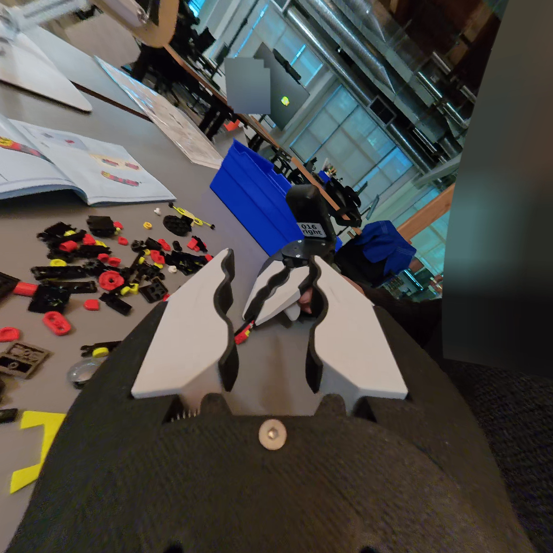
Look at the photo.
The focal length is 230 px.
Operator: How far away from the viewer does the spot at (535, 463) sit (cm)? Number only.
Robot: 15.1
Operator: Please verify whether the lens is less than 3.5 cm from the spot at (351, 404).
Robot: No.
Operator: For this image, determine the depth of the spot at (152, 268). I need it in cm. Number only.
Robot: 22.4
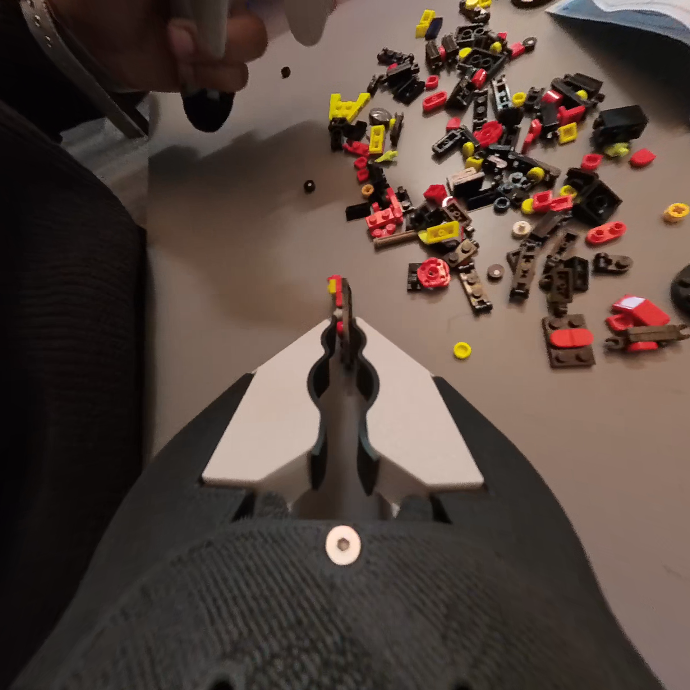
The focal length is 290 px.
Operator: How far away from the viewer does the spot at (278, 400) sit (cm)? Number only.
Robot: 8.4
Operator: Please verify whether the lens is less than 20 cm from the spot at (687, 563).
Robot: Yes.
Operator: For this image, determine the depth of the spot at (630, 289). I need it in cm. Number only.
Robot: 13.4
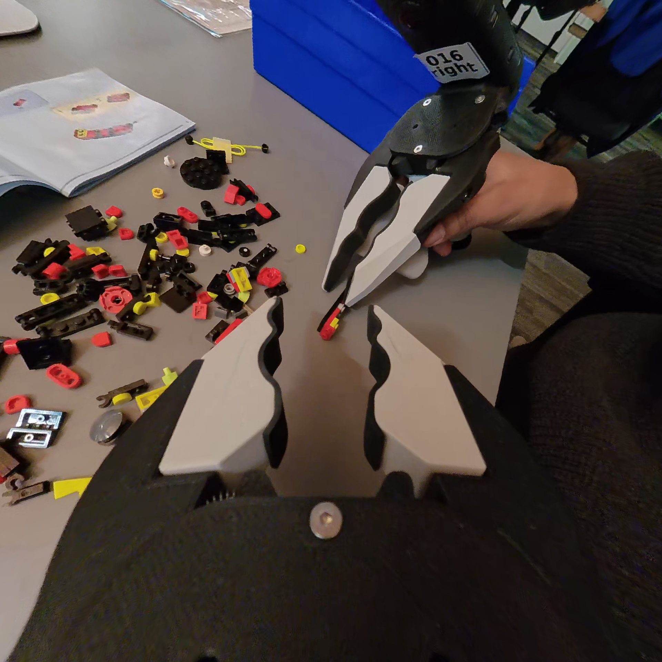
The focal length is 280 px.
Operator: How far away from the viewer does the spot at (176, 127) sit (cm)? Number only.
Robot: 24.9
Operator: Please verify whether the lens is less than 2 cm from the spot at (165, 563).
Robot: No.
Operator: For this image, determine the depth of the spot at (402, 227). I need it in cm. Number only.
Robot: 18.0
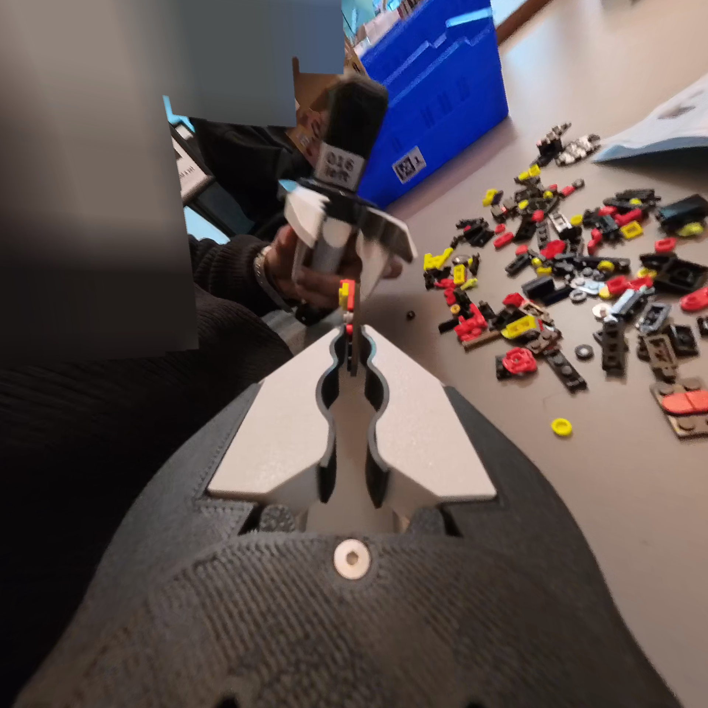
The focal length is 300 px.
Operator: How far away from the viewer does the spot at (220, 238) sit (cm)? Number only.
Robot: 146.2
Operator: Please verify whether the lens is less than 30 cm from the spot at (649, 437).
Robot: Yes.
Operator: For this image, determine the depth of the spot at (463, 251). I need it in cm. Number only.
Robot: 28.1
